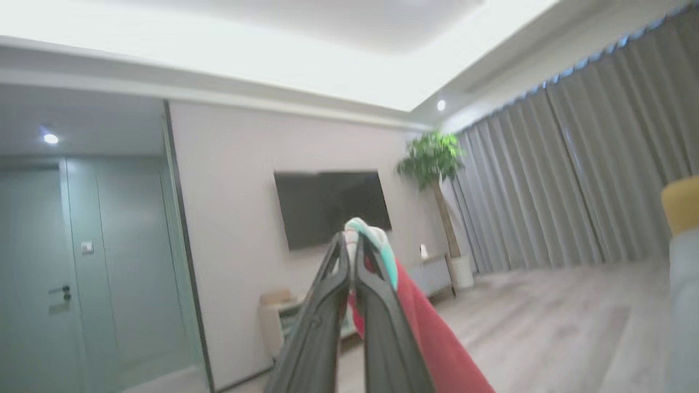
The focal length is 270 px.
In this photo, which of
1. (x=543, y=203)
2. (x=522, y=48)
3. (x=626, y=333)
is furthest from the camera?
(x=543, y=203)

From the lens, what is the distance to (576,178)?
2840 mm

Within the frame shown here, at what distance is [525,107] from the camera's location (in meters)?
3.152

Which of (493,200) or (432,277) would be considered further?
(493,200)

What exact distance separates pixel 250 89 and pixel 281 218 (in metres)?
1.162

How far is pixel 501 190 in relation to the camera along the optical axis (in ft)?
11.401

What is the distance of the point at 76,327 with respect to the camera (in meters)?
2.297

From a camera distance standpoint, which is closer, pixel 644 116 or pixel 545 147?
pixel 644 116

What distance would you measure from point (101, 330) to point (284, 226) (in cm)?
199.1

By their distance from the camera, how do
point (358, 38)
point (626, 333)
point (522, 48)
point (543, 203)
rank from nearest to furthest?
point (626, 333) → point (358, 38) → point (522, 48) → point (543, 203)

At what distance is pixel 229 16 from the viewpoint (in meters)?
1.822

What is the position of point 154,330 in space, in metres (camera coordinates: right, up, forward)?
(-1.935, -1.110, 2.617)

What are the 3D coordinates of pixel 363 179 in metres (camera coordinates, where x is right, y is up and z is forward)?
(0.149, 0.422, 2.890)

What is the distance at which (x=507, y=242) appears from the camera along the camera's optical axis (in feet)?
11.364

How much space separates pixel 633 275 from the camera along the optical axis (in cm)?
208.4

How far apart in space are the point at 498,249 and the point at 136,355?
13.918ft

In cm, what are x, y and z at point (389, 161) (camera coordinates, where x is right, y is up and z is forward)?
(47.2, 69.5, 326.3)

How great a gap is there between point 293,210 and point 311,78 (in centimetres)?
126.8

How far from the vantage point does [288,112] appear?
261.5 centimetres

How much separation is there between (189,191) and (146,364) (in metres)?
1.849

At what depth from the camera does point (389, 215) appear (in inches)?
119.64

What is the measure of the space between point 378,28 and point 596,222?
289.4cm

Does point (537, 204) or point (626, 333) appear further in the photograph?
point (537, 204)
